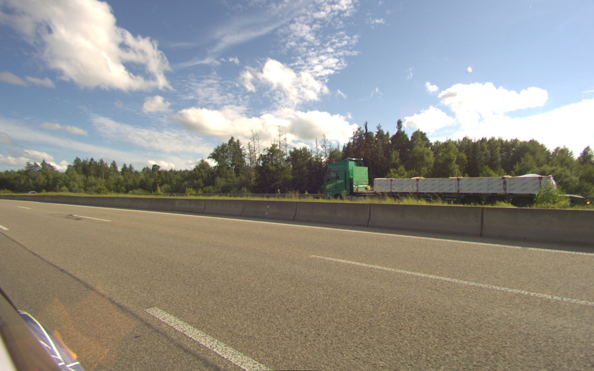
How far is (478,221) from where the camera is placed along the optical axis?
883cm

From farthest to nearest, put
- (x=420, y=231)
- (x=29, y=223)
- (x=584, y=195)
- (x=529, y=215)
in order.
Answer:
(x=584, y=195) > (x=29, y=223) > (x=420, y=231) > (x=529, y=215)

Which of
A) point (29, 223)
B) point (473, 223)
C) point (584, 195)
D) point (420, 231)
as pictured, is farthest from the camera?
point (584, 195)

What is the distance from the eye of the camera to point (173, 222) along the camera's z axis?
13.6 m

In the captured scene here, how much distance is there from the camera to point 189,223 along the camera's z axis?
520 inches

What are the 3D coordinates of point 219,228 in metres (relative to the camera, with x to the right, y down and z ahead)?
(-2.70, 1.58, 11.41)

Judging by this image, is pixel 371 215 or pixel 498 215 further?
pixel 371 215

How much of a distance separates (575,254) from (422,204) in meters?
4.26

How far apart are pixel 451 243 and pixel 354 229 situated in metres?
3.20

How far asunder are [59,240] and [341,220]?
910cm

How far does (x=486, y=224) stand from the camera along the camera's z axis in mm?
8662

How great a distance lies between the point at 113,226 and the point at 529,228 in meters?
13.9

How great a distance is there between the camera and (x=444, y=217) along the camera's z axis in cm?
944

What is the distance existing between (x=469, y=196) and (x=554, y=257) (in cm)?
1440

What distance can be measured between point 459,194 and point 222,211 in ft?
48.3

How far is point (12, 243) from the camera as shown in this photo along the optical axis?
8.55 metres

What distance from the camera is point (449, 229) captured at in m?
9.21

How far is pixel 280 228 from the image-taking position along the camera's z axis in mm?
10892

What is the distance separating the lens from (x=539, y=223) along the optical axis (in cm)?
794

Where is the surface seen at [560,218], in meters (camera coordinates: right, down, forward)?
(6.65, 0.81, 7.66)

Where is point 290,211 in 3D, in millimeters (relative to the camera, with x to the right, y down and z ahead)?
(-68, 1173, 13569)

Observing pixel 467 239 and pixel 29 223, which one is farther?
pixel 29 223

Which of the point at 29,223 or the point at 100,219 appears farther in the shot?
the point at 100,219
